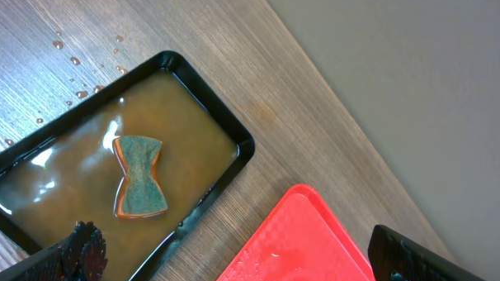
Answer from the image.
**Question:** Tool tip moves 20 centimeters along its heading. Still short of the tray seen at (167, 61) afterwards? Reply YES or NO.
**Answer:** YES

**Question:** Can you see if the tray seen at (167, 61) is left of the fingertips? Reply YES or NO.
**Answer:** YES

